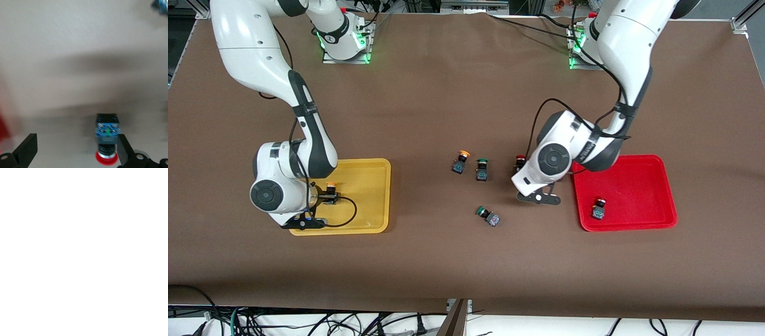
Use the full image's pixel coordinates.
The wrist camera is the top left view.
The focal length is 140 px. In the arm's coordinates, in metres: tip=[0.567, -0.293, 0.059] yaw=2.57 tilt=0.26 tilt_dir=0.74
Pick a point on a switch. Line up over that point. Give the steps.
Switch: pixel (106, 140)
Going straight down, the gripper lands at: (82, 110)
Gap right in the picture ≈ 0.040 m
Gap up in the picture ≈ -0.034 m
Picture right, in the arm's axes = (cos(yaw), sin(yaw)) = (cos(2.57), sin(2.57)) = (-0.841, 0.541)
Picture up, in the arm's axes = (-sin(yaw), cos(yaw)) = (-0.541, -0.841)
Move = gap right × picture right + gap up × picture up = 0.040 × (-0.841, 0.541) + (-0.034) × (-0.541, -0.841) = (-0.015, 0.050) m
Goal = tip + move = (0.567, -0.293) + (-0.015, 0.050) = (0.552, -0.243) m
Length of the move = √((-0.015)² + 0.050²) = 0.052 m
Lined up before the move (within 0.02 m)? 0.052 ≥ 0.02, so no
